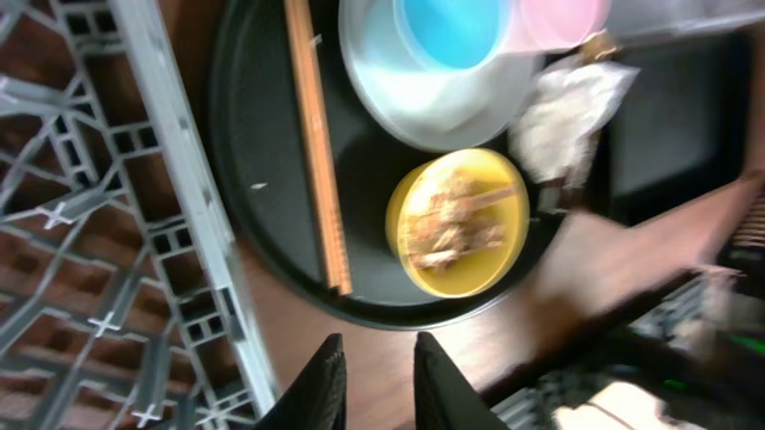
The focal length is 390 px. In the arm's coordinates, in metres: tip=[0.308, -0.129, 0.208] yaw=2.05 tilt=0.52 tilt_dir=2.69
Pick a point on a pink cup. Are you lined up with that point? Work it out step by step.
Pink cup: pixel (554, 24)
Where the gripper would land: (262, 220)
Gap right in the image ≈ 0.193 m
Gap up in the image ≈ 0.142 m
Image right, in the arm's axes = (cos(yaw), sin(yaw)) = (cos(2.05), sin(2.05)) = (-0.461, 0.887)
Image up, in the arm's axes = (-sin(yaw), cos(yaw)) = (-0.887, -0.461)
Move = gap right * image right + gap up * image up = 0.193 * (-0.461, 0.887) + 0.142 * (-0.887, -0.461) = (-0.215, 0.106) m
Target = tip + move = (0.308, -0.129) + (-0.215, 0.106) = (0.093, -0.023) m
Distance to move = sqrt((-0.215)^2 + 0.106^2) = 0.240 m
Lined up (within 0.02 m)? 0.240 >= 0.02, so no
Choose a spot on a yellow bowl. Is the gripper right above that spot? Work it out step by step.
Yellow bowl: pixel (479, 269)
Where the gripper would land: (262, 220)
Gap right in the image ≈ 0.182 m
Gap up in the image ≈ -0.052 m
Image right, in the arm's axes = (cos(yaw), sin(yaw)) = (cos(2.05), sin(2.05)) = (-0.461, 0.887)
Image up, in the arm's axes = (-sin(yaw), cos(yaw)) = (-0.887, -0.461)
Move = gap right * image right + gap up * image up = 0.182 * (-0.461, 0.887) + (-0.052) * (-0.887, -0.461) = (-0.038, 0.185) m
Target = tip + move = (0.308, -0.129) + (-0.038, 0.185) = (0.270, 0.056) m
Distance to move = sqrt((-0.038)^2 + 0.185^2) = 0.189 m
Lined up (within 0.02 m)? 0.189 >= 0.02, so no
